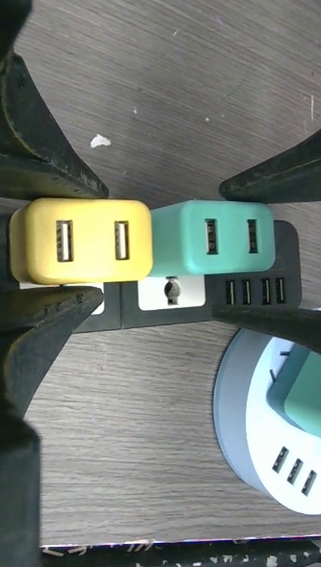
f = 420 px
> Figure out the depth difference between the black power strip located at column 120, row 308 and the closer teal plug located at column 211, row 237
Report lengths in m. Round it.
0.04
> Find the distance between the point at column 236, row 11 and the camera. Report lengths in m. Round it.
0.24
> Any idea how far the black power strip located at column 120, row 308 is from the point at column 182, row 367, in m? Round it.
0.07
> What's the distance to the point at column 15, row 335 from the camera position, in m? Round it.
0.07
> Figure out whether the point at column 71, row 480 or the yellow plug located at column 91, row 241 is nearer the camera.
yellow plug located at column 91, row 241
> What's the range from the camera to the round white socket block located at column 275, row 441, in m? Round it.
0.22
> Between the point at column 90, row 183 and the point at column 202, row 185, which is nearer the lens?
point at column 90, row 183
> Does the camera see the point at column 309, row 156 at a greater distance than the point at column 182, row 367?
No
